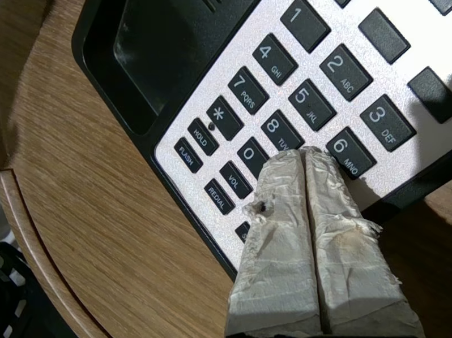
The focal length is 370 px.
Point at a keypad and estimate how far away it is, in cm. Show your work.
Position in the image: (337, 75)
Edge pixels: (330, 54), (361, 91)
Span in the image = √((361 - 330)² + (91 - 54)²) = 48 px
Actual span ≈ 1.4 cm
Distance from the camera = focal length × actual span / span in the image = 370 × 1.4 / 48 = 10.8 cm
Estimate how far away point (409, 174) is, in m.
0.107
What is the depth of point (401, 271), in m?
0.152
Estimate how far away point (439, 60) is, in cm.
9.4
